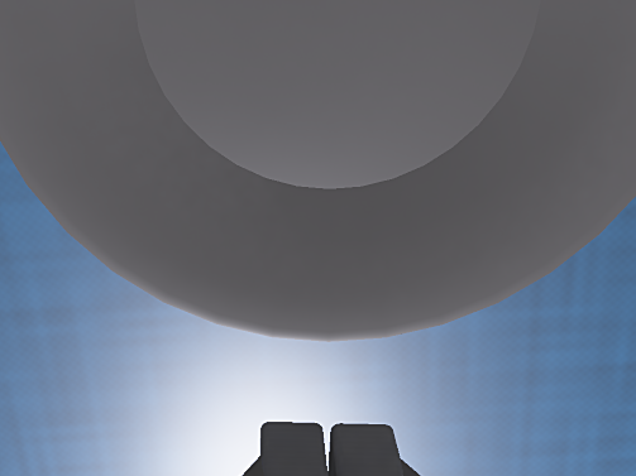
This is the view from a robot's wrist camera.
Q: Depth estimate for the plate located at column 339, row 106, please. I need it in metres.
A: ~0.184 m.
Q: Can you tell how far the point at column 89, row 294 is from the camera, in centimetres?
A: ~20.1 cm.
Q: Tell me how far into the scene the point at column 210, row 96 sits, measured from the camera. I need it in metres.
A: ~0.180 m.
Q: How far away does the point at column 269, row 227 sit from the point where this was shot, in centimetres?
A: ~18.8 cm.
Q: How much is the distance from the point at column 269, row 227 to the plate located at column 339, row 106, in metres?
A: ~0.035 m.
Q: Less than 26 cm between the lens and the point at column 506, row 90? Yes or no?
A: Yes.
